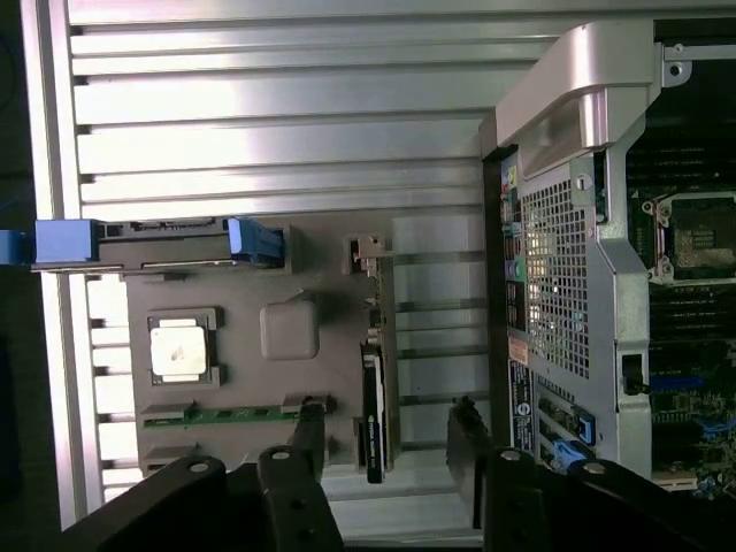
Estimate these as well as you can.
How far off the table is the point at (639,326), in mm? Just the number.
167
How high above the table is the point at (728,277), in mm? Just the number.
18
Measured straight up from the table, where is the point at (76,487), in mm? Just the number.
0
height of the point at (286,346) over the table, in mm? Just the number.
145
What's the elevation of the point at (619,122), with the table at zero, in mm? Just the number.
164
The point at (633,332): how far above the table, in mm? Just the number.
167
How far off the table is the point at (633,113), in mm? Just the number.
164
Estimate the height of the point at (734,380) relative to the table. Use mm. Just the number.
15
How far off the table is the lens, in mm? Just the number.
378
